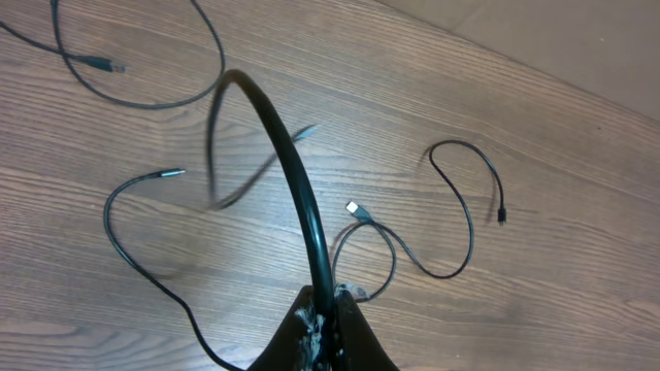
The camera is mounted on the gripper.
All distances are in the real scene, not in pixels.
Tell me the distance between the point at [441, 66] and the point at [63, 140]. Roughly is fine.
About 549 mm.
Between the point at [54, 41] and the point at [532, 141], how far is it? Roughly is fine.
~732 mm
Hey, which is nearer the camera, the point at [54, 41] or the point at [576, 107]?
The point at [54, 41] is closer.
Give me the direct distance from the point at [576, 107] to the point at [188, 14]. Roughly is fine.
695 mm or so.
